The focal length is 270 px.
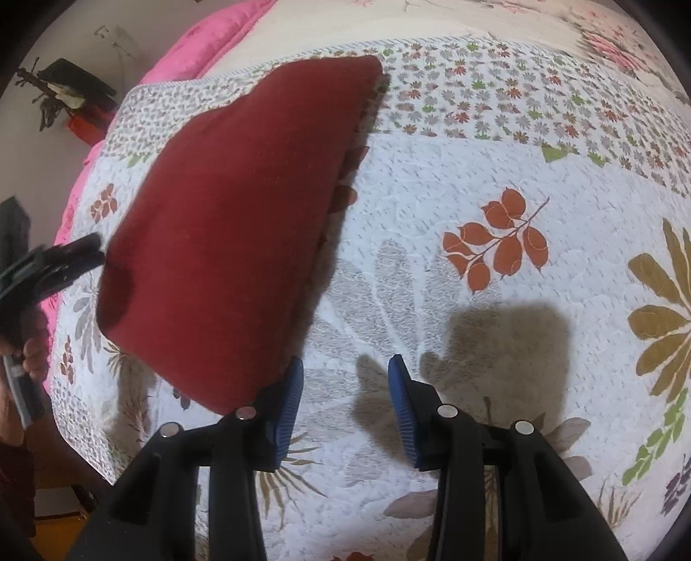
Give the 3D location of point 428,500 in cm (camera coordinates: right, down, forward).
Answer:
(6.0, 15.0, 14.0)

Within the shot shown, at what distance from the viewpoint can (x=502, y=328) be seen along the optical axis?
15.0 centimetres

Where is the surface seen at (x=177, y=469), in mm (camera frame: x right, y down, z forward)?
(-47, 49, 50)

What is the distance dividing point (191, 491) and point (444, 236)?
19.3 centimetres

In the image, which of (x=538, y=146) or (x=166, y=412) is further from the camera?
(x=166, y=412)

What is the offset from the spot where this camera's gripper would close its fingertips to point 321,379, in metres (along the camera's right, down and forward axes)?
(-0.018, 0.024, 0.049)

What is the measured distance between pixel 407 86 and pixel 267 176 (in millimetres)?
169

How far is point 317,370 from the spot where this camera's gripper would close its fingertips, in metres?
0.06

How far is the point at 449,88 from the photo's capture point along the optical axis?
0.583ft

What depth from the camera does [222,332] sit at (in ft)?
0.49

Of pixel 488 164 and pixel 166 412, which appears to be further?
pixel 166 412

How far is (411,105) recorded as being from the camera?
0.19 m

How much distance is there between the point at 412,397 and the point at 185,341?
0.455 ft

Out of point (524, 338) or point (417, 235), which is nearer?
point (524, 338)

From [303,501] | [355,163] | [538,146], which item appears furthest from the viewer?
[355,163]

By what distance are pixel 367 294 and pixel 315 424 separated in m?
0.10

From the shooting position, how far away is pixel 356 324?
0.18 m

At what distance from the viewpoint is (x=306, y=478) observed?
0.16 metres

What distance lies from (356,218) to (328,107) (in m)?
0.10

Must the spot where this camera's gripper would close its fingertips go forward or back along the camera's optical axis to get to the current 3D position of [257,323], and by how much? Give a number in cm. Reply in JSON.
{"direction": "forward", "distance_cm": 2.9}

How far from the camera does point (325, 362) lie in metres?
0.18

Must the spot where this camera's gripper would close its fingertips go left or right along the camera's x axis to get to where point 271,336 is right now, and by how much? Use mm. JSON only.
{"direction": "left", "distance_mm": 49}

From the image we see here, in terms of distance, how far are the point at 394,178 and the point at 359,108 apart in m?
0.08

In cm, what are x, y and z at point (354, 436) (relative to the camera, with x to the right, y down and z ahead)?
(0.6, 10.0, 16.5)

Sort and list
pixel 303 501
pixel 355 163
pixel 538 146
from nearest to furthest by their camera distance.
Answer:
pixel 538 146
pixel 303 501
pixel 355 163

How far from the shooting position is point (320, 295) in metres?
0.19

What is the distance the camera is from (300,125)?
0.544ft
